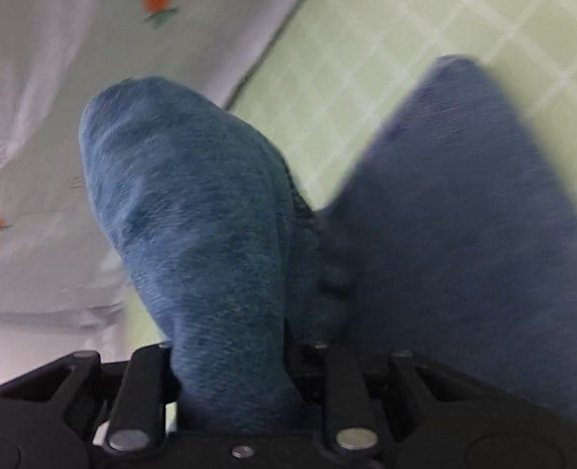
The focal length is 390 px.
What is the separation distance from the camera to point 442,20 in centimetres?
22.4

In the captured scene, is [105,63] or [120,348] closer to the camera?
[105,63]

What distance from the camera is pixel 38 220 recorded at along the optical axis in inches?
22.94

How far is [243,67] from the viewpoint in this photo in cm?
44.5

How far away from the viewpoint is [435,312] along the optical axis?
19.5cm

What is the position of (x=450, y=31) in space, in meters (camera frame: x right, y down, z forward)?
(0.111, -0.134, 0.219)

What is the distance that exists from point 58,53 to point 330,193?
1.067 ft

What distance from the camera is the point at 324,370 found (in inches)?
3.35

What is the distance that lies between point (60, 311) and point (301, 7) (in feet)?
2.943

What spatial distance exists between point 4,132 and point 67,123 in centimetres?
8.8

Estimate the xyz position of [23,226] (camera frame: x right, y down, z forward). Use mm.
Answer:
(-474, -15, 584)

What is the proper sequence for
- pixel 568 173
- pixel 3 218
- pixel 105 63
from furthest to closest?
pixel 3 218, pixel 105 63, pixel 568 173

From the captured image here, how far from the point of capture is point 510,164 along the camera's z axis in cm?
16.4

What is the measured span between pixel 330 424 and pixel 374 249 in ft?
0.568

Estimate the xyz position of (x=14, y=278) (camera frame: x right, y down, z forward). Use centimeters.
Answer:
(-60.9, 10.1, 71.2)

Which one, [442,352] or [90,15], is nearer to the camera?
[442,352]

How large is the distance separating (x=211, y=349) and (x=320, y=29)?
34.6 centimetres

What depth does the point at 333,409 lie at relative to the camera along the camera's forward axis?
0.222 feet

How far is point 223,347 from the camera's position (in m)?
0.088

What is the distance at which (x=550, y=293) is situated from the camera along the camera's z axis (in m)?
0.144

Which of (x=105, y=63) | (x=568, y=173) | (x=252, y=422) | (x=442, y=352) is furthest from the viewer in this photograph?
(x=105, y=63)

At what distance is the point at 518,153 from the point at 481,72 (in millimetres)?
53

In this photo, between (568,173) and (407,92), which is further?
(407,92)
